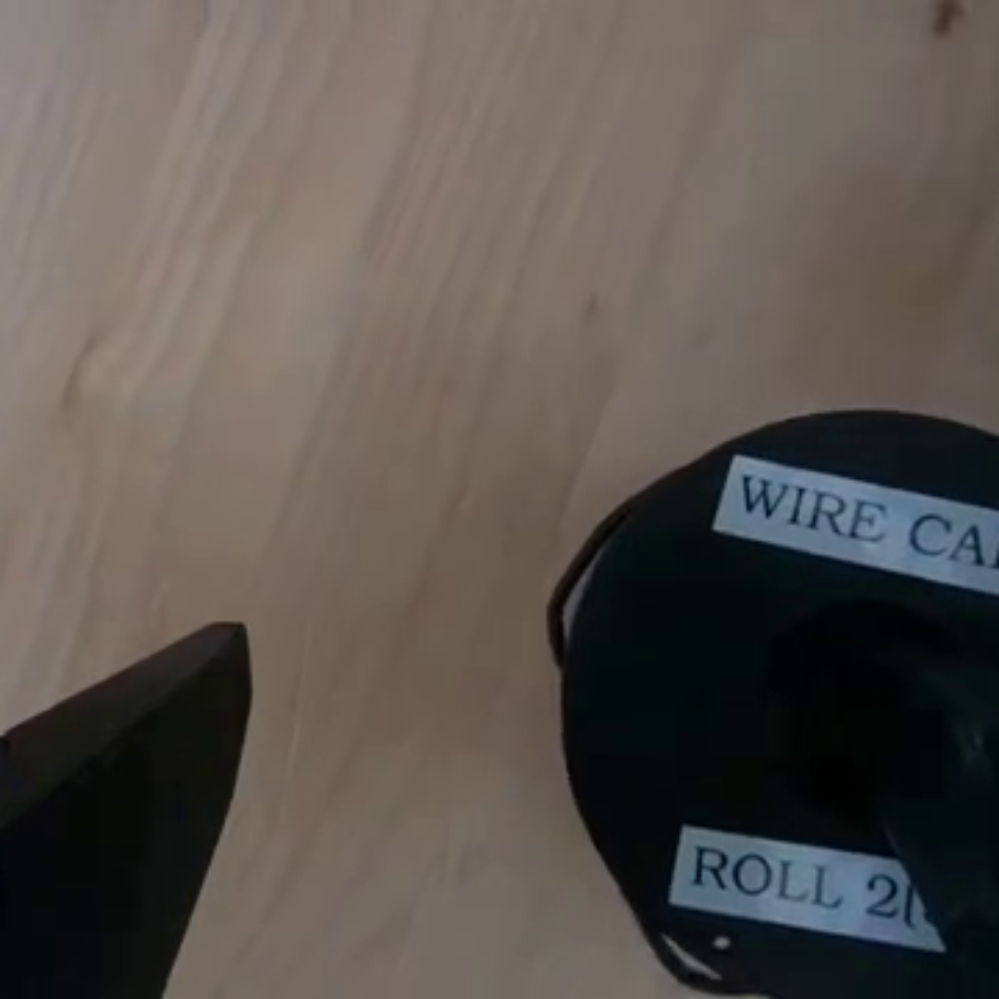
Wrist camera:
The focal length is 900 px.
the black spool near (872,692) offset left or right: Right: 3.4 centimeters.
